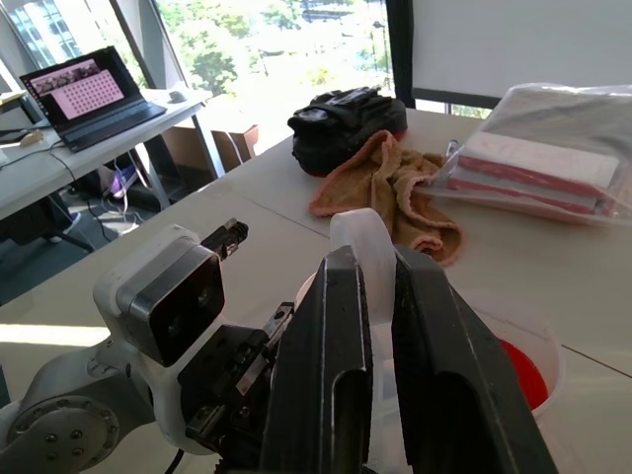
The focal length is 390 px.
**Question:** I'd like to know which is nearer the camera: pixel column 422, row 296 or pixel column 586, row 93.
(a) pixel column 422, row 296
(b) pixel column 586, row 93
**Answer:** (a) pixel column 422, row 296

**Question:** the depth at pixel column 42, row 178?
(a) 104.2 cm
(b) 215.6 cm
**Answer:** (a) 104.2 cm

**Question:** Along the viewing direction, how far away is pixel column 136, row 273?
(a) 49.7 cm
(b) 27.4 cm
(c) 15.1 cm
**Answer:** (c) 15.1 cm

